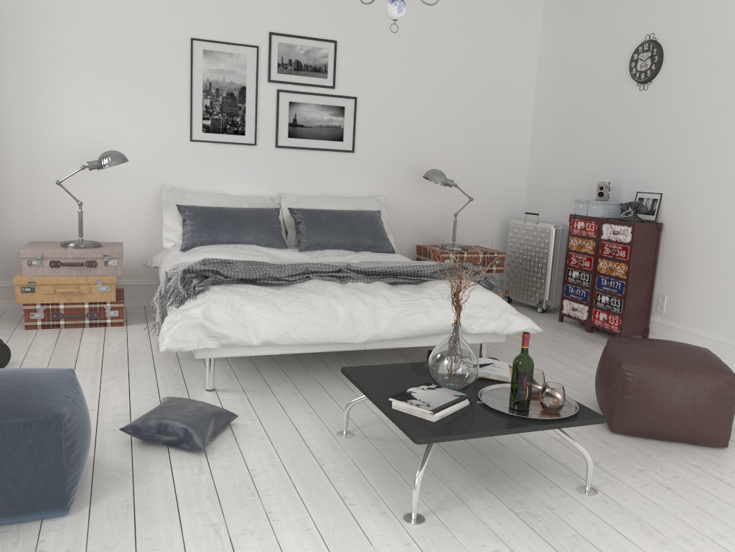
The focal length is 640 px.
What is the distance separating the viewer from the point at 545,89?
6.16 m

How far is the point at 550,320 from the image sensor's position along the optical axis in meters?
5.58

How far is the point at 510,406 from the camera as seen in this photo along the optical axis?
2492 mm

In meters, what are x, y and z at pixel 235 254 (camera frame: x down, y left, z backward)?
(-0.16, 0.95, -4.59)

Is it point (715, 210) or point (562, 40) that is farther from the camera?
point (562, 40)

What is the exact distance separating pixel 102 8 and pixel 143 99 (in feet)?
2.32

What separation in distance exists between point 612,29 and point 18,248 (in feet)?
16.7

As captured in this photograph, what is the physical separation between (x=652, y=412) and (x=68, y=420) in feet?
8.19

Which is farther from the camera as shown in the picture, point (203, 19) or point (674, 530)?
point (203, 19)

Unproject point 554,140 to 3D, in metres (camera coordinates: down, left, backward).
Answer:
(-1.28, -1.77, -6.03)

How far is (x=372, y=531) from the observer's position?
2.15 metres

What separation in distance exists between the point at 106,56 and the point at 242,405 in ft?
10.5

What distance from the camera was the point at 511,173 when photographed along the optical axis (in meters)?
6.37

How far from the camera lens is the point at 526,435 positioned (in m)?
3.04

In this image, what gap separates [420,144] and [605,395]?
11.2 feet

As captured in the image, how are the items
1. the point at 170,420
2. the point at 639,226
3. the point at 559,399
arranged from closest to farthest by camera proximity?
the point at 559,399, the point at 170,420, the point at 639,226

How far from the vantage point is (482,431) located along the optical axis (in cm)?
225

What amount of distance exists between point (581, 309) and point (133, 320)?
11.7 feet

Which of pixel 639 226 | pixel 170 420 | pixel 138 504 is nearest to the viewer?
pixel 138 504

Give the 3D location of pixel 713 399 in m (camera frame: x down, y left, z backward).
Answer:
(0.57, -1.59, -2.93)

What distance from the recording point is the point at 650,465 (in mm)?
2779

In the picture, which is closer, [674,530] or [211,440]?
[674,530]

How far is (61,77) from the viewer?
4.82m
